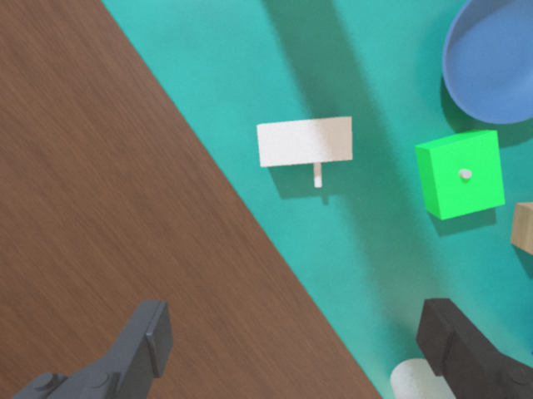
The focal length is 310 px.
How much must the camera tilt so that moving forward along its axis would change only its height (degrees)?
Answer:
15 degrees
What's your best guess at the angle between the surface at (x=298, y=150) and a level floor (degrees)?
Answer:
0 degrees
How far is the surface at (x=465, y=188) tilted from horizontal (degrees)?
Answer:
0 degrees
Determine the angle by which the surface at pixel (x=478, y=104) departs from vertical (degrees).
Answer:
47 degrees
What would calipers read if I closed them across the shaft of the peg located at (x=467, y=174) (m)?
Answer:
0.007 meters
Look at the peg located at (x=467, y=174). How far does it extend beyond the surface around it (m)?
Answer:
0.007 meters
